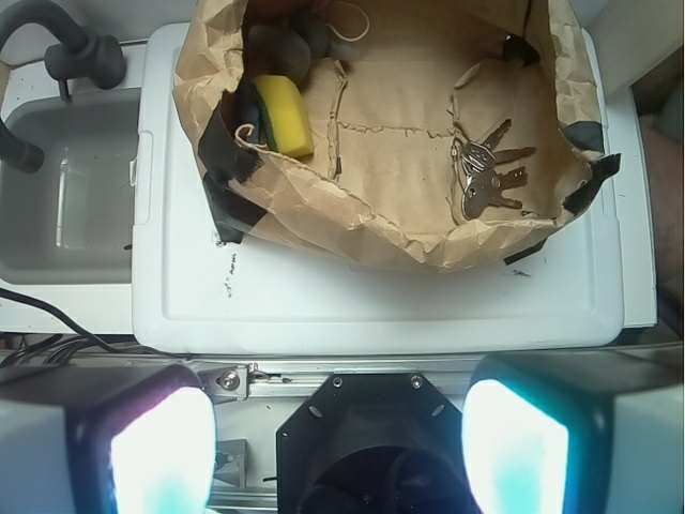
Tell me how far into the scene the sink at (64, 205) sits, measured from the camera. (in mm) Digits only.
357
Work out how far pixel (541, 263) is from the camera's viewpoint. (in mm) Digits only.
286
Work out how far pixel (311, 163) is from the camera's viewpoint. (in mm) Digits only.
295
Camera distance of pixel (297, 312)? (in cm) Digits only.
29.3
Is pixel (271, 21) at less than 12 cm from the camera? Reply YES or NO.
NO
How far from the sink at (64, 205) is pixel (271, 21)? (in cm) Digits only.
28.1
